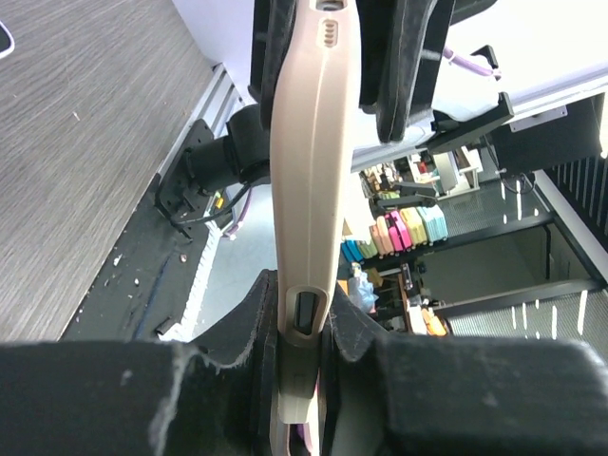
What's the depth of the case located at x=314, y=142 in this frame? (in cm) Roughly is fine.

5 cm

